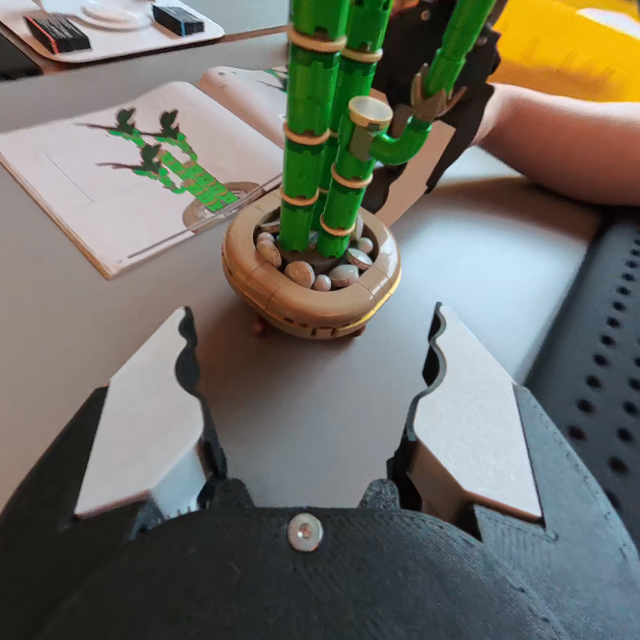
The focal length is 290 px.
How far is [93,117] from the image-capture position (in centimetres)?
26.9

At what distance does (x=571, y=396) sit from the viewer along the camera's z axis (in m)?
0.180

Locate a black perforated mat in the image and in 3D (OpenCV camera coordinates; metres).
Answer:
[627, 356], at (0.209, 0.025, 0.204)

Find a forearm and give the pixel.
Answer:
(570, 147)

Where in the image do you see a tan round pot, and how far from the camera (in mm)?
[304,306], 142 mm

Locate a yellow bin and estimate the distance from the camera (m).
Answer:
[570,40], 0.374 m

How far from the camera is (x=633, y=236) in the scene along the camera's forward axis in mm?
289

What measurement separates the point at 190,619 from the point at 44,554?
31 mm

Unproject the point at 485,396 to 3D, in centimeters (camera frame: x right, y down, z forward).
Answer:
(4.5, 2.1, 8.1)

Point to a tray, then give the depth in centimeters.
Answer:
(209, 36), 38.8 centimeters

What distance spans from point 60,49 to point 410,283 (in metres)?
0.424

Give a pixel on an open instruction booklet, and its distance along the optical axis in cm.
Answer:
(134, 188), 23.3 cm

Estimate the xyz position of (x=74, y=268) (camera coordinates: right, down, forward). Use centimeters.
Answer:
(-16.0, -3.3, 18.9)

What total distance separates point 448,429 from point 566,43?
54.9cm

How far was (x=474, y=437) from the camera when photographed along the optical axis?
70 mm

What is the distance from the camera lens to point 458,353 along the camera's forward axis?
0.097 meters

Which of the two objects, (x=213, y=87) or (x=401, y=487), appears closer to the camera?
(x=401, y=487)

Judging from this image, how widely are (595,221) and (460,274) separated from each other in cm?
20.8

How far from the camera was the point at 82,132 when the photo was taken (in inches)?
10.05

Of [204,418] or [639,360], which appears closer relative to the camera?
[204,418]

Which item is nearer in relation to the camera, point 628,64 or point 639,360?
point 639,360

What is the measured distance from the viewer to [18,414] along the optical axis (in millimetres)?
143

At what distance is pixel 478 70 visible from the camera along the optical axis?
20.1 centimetres
